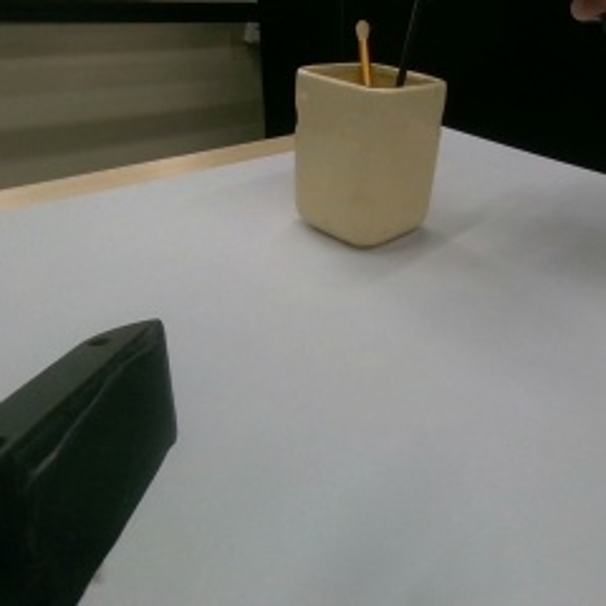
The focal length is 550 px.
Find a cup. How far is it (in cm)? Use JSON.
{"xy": [367, 152], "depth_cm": 35.1}
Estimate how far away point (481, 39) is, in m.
1.00
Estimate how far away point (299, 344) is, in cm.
29.0
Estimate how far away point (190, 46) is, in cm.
158.1
